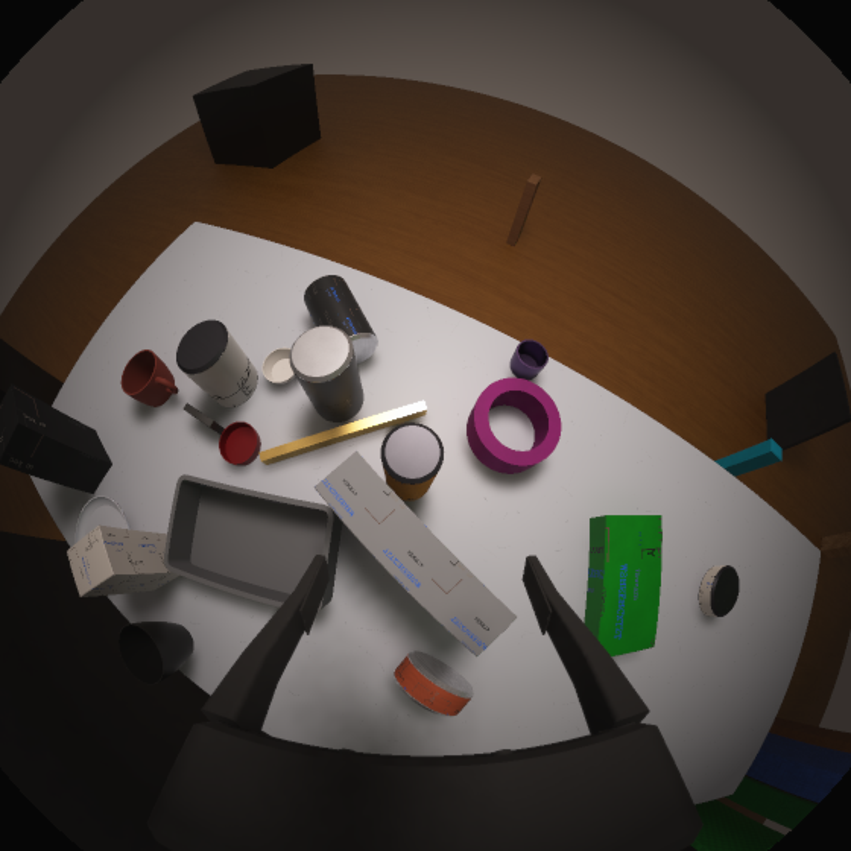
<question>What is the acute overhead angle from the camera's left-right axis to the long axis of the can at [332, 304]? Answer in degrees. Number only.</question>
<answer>62</answer>
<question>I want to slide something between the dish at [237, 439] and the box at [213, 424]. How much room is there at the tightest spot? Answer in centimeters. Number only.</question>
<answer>0.7</answer>
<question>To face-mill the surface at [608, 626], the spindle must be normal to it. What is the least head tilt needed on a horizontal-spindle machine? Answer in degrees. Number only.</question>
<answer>89</answer>
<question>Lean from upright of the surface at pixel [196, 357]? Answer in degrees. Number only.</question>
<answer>90</answer>
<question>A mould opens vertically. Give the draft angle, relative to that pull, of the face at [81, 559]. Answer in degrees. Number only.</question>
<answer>90</answer>
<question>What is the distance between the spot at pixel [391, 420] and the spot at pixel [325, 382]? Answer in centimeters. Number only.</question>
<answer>11.3</answer>
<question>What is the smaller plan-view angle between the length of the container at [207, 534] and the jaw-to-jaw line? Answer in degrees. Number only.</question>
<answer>7</answer>
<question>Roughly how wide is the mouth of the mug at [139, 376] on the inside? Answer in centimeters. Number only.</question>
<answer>6.8</answer>
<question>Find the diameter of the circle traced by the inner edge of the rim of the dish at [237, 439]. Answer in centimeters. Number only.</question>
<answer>5.4</answer>
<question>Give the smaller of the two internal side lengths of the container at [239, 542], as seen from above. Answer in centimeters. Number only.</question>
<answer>10.5</answer>
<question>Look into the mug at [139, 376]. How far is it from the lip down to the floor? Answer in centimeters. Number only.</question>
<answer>5.7</answer>
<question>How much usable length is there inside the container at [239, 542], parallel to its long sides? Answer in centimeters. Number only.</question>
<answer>18.9</answer>
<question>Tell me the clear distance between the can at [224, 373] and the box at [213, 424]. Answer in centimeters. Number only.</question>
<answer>2.5</answer>
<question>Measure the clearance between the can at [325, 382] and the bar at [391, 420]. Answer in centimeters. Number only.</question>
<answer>1.1</answer>
